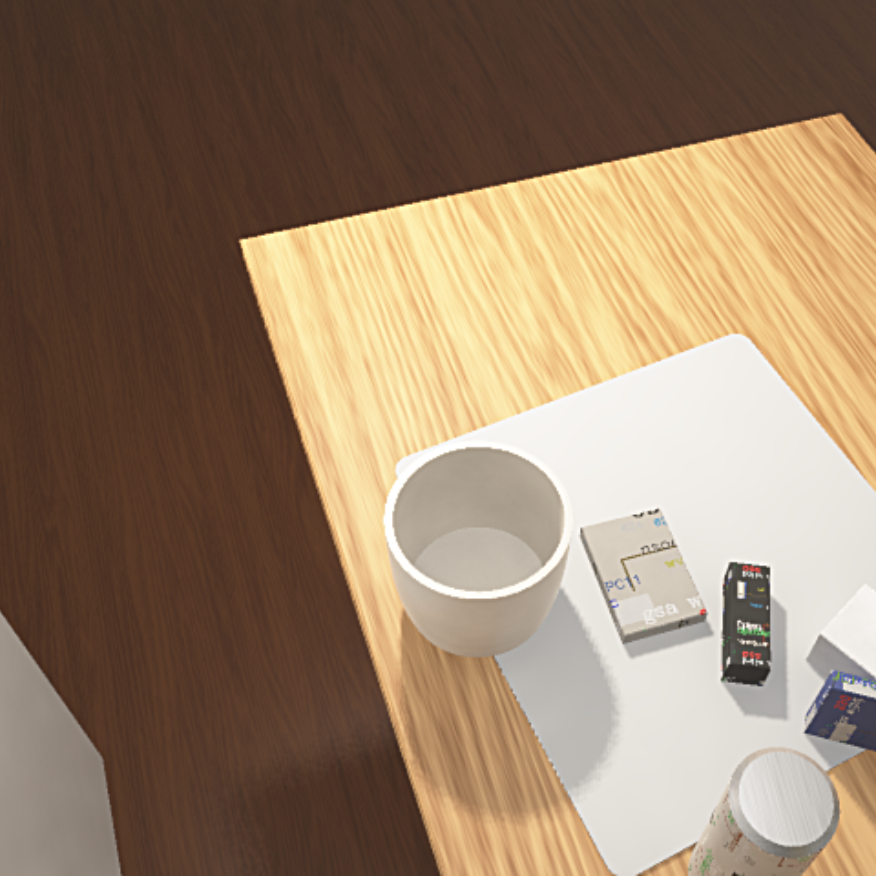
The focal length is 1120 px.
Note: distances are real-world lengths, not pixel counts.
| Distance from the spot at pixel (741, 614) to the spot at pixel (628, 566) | 8.0 centimetres |
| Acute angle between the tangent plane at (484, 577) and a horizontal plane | 0° |
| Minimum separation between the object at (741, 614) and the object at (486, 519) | 10.8 centimetres |
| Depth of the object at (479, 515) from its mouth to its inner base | 8.2 centimetres |
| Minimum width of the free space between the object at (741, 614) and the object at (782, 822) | 9.3 centimetres |
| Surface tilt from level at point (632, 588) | 0° |
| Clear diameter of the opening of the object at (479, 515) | 10.2 centimetres |
